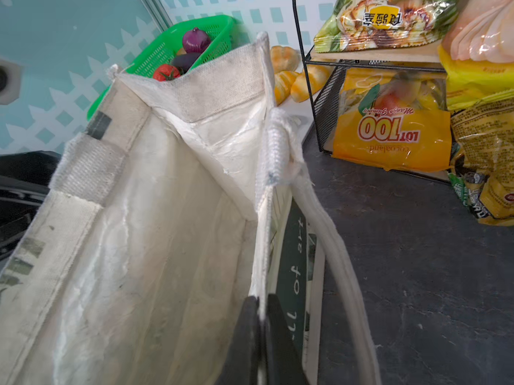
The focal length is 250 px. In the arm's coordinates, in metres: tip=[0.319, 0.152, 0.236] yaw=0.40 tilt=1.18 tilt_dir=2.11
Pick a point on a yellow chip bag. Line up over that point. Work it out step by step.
Yellow chip bag: pixel (392, 131)
Where the gripper would land: (328, 362)
Error right in the image ≈ 0.121 m
Error up in the image ≈ 0.204 m
Image right, in the arm's axes = (cos(yaw), sin(yaw)) = (cos(0.40), sin(0.40)) = (0.921, 0.389)
Image up, in the arm's axes = (-sin(yaw), cos(yaw)) = (-0.389, 0.921)
Move = error right × image right + error up × image up = 0.121 × (0.921, 0.389) + 0.204 × (-0.389, 0.921) = (0.032, 0.235) m
Goal = tip + move = (0.319, 0.152) + (0.032, 0.235) = (0.351, 0.387) m
Length of the move = √(0.032² + 0.235²) = 0.237 m
Lined up before the move (within 0.02 m)? 0.237 ≥ 0.02, so no
